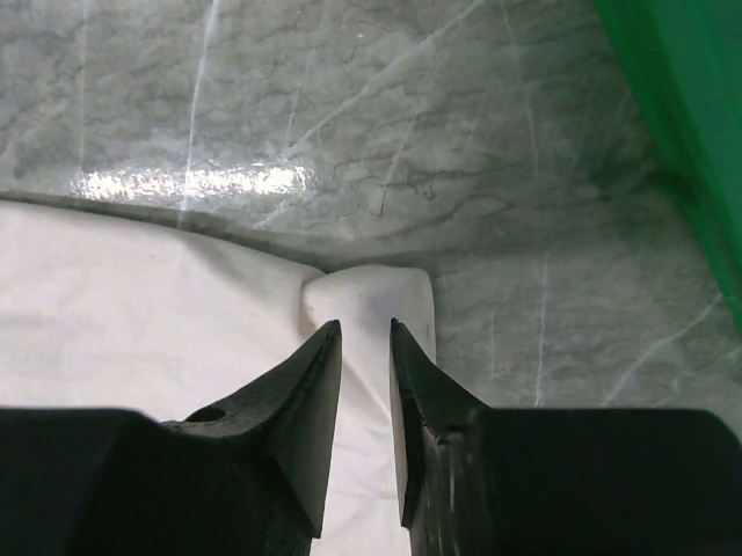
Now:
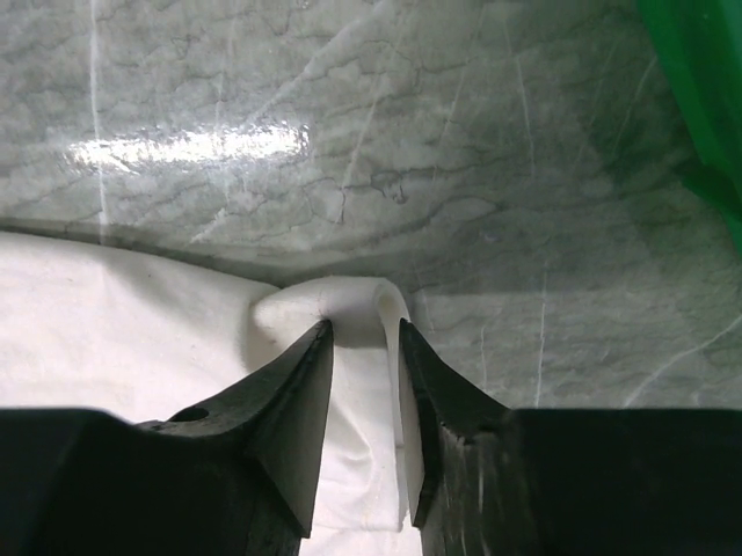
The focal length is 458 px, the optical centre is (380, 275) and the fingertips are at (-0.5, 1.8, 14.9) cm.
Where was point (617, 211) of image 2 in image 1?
[603, 211]
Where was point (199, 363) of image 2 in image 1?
[256, 331]
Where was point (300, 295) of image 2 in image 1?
[342, 280]
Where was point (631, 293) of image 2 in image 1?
[617, 284]
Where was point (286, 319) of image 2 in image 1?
[328, 301]
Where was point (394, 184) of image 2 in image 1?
[425, 184]
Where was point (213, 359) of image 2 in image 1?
[270, 326]
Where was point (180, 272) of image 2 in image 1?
[244, 254]
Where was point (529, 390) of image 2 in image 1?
[531, 374]
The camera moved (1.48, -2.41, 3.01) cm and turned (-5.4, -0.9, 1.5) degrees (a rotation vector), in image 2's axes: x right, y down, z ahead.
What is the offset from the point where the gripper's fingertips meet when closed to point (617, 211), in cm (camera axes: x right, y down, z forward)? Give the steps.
In image 1: (603, 211)
Lens distortion: small
Corrected for the turn = (603, 211) rotated by (5.4, 0.9, -1.5) degrees = (614, 159)
Parallax in y = 159 - 211 = -52 px
Pixels from centre = 159 - 275 = -116 px
Depth = (focal length × move down - pixels from centre × move ahead) / parallax = (458 × (-2.41) - (-116) × 3.01) / (-52) = (-1103.78 - (-349.16)) / (-52) = -754.62 / (-52) = 14.5 cm
Right of the camera = (x - centre x) × depth / focal length = (617 - 380) × 14.5 / 458 = 7.5 cm
Down from the camera = (y - centre y) × depth / focal length = (211 - 275) × 14.5 / 458 = -2.0 cm
Offset = (right, down, depth) - fingertips = (7.5, -2.0, 14.5) - (-0.5, 1.8, 14.9) = (8.0, -3.8, -0.4) cm
Between the fingers? no
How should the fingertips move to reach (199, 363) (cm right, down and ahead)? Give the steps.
In image 1: (256, 331)
Lens distortion: small
Corrected for the turn = (256, 331) rotated by (5.4, 0.9, -1.5) degrees = (265, 291)
Parallax in y = 291 - 363 = -72 px
Pixels from centre = 291 - 275 = 16 px
Depth = (focal length × move down - pixels from centre × move ahead) / parallax = (458 × (-2.41) - 16 × 3.01) / (-72) = (-1103.78 - 48.16) / (-72) = -1151.94 / (-72) = 16.0 cm
Right of the camera = (x - centre x) × depth / focal length = (199 - 380) × 16.0 / 458 = -6.3 cm
Down from the camera = (y - centre y) × depth / focal length = (363 - 275) × 16.0 / 458 = 3.1 cm
Offset = (right, down, depth) - fingertips = (-6.3, 3.1, 16.0) - (-0.5, 1.8, 14.9) = (-5.8, 1.3, 1.1) cm
Between the fingers? no
